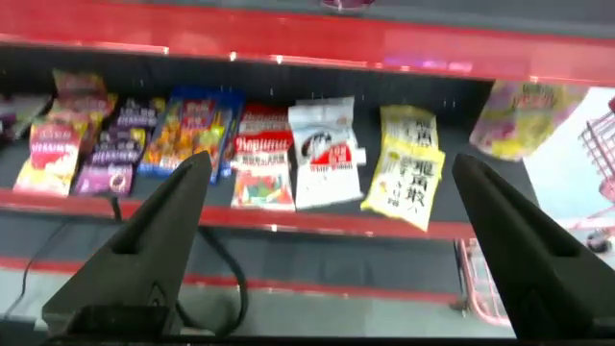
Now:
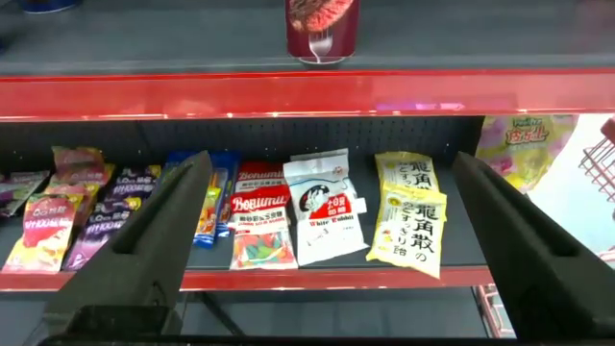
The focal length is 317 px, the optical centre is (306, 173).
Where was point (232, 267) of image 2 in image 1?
[232, 205]
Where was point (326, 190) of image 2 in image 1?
[328, 138]
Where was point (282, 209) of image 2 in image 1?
[285, 152]
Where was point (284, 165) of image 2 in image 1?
[289, 110]
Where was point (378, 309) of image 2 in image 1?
[364, 254]
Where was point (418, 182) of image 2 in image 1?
[419, 137]
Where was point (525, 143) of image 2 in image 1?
[531, 109]
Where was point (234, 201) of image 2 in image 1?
[238, 141]
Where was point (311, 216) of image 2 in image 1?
[312, 162]
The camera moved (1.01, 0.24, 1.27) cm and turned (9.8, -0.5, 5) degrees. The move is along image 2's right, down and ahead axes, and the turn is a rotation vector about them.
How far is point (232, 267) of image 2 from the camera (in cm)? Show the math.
Match in image 1: (232, 205)
Lens distortion: small
With the camera's turn undone = (232, 205) rotated by (-9.8, 0.5, -5) degrees = (238, 268)
Parallax in x = 238 − 232 = 6 px, too small to triangulate
Depth ≈ 59.1 cm
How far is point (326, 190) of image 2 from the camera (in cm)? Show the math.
Match in image 1: (328, 138)
Lens distortion: small
With the camera's turn undone = (328, 138) rotated by (-9.8, 0.5, -5) degrees = (330, 190)
Parallax in x = 330 − 326 = 4 px, too small to triangulate
Depth ≈ 64.9 cm
